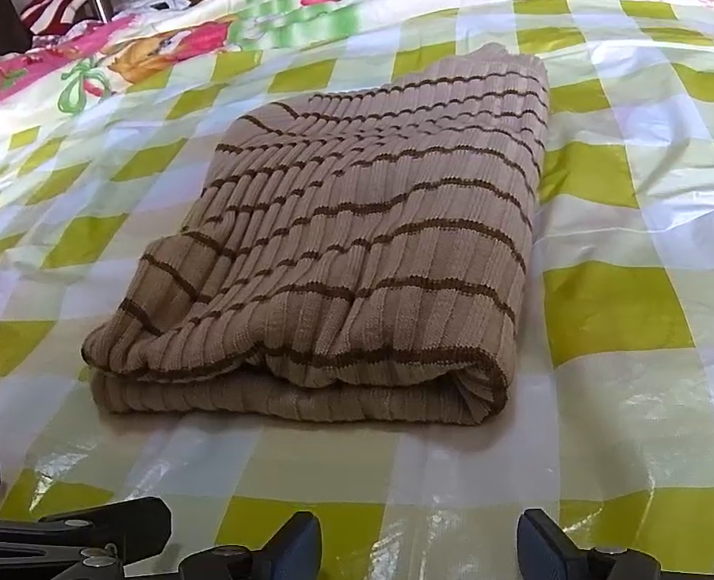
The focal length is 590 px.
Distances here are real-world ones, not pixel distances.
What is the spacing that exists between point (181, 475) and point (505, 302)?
13.5cm

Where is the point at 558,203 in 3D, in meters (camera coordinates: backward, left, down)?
(-0.281, -0.099, -0.045)

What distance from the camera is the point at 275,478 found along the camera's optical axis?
199mm

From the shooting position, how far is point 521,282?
0.21 meters

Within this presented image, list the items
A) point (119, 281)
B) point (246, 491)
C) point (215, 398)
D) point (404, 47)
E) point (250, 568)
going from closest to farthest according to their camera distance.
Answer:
1. point (250, 568)
2. point (246, 491)
3. point (215, 398)
4. point (119, 281)
5. point (404, 47)

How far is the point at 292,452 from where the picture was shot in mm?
208

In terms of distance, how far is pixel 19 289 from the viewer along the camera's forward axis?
0.36m

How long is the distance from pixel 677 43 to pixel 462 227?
0.34m

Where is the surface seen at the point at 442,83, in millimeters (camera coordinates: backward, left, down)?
(-352, -50, -130)

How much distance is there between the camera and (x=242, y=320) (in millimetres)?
216

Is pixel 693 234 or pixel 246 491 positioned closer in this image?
pixel 246 491

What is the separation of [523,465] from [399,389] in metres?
0.05

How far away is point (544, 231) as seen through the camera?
264 millimetres

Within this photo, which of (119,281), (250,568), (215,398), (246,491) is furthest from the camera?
(119,281)

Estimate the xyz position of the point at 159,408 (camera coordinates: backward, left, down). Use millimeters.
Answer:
(-238, 84, 48)

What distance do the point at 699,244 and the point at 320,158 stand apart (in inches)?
7.36

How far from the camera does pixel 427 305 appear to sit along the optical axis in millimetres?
194

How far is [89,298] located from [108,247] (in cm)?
5.7

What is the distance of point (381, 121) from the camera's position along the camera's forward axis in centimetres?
34.4

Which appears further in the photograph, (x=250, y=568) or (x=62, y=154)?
(x=62, y=154)

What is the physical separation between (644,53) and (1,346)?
49.0cm

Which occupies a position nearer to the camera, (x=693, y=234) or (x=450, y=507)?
(x=450, y=507)

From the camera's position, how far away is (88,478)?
21.9cm
